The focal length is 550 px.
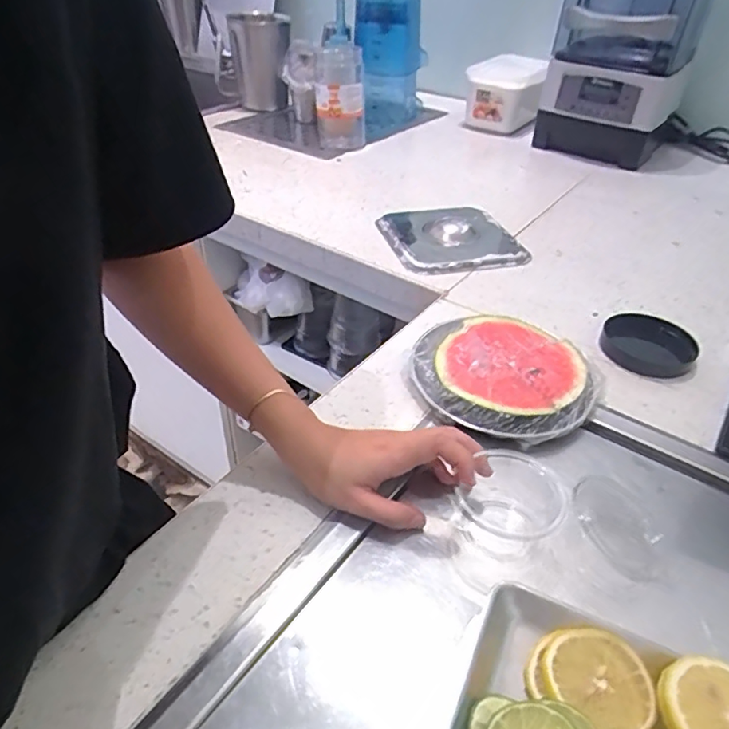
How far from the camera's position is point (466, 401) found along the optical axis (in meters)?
0.459

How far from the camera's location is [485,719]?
28.6 cm

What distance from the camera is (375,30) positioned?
1.063 metres

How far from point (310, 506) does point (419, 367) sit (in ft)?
0.555

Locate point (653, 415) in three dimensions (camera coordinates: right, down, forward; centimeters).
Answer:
(25.4, 4.5, 48.0)

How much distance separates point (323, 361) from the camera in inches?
38.72

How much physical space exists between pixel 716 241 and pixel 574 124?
1.223 ft

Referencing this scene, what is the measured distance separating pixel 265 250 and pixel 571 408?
0.503 metres

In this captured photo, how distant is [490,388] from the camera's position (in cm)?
47.3

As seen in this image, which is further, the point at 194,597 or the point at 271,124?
the point at 271,124

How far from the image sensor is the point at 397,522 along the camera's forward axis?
1.224ft

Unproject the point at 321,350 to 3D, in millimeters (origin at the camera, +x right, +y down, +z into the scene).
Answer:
(-78, -25, 984)

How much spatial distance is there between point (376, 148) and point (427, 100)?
353 millimetres

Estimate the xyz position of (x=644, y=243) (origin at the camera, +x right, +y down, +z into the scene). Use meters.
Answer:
(0.386, -0.167, 0.753)

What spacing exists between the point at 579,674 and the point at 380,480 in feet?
0.533

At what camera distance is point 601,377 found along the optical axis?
48.7 cm

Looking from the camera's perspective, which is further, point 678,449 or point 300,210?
point 300,210

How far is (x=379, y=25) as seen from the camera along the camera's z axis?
106.1cm

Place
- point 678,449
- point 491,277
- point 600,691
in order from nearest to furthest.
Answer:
point 600,691
point 678,449
point 491,277

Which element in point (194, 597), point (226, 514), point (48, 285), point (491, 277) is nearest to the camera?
point (48, 285)

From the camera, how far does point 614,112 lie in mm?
971

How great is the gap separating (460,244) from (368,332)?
0.884 ft

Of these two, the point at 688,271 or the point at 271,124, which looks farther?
the point at 271,124
